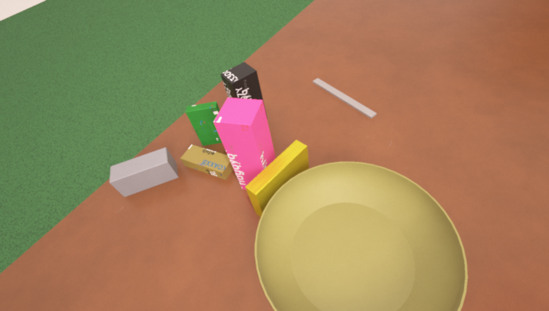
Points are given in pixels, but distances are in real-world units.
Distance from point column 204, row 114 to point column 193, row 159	6.2 centimeters
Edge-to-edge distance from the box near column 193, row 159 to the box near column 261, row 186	6.6 centimeters
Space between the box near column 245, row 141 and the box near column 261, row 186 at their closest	0.4 centimeters
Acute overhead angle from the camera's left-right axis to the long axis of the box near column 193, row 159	26°
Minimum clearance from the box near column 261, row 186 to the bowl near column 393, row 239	0.6 centimeters
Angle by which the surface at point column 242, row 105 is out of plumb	90°
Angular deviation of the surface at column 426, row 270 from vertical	58°
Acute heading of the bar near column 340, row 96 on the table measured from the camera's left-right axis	54°
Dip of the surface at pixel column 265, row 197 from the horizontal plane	90°
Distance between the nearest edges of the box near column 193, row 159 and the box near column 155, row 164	1.1 centimeters
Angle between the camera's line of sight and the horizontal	49°
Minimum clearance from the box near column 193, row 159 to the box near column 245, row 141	2.2 centimeters
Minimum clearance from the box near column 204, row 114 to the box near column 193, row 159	1.3 centimeters
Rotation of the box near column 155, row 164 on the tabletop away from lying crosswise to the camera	19°
